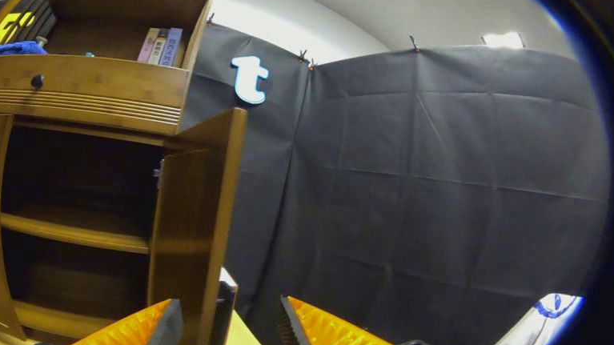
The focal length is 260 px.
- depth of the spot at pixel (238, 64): 42 inches.
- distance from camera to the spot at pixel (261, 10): 51 inches.
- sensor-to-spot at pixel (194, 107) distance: 38 inches.
